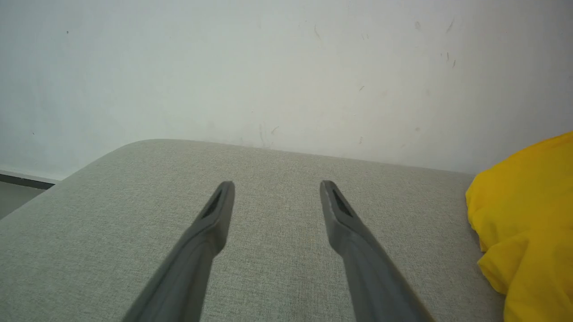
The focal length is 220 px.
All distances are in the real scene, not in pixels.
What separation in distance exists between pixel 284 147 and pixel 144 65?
0.42m

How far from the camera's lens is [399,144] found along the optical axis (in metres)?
0.57

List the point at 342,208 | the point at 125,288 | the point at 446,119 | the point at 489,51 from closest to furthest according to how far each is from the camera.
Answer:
the point at 342,208 → the point at 125,288 → the point at 489,51 → the point at 446,119

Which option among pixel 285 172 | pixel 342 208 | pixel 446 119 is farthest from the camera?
pixel 446 119

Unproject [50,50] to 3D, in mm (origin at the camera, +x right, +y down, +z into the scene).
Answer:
(-650, -294, 583)

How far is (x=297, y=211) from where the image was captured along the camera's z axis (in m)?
0.28

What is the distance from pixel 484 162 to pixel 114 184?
800 millimetres

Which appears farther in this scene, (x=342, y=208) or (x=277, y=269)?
(x=277, y=269)

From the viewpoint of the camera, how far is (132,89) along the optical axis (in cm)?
60.5

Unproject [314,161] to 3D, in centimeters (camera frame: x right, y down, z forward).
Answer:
(5.8, 1.2, 42.6)

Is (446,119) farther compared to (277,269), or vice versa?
(446,119)

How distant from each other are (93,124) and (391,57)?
86.0cm

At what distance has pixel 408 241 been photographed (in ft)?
0.82

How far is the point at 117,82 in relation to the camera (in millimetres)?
603

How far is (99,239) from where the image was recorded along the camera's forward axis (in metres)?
0.24

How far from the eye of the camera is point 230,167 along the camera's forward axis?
0.38m

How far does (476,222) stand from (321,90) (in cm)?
39.2

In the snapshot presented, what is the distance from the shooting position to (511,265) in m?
0.18

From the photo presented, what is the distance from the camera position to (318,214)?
0.918 feet

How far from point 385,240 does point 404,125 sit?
383 mm

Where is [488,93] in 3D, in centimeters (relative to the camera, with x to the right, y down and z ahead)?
(45.4, -13.9, 47.6)

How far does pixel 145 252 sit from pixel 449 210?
0.38m

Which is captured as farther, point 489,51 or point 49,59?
point 49,59
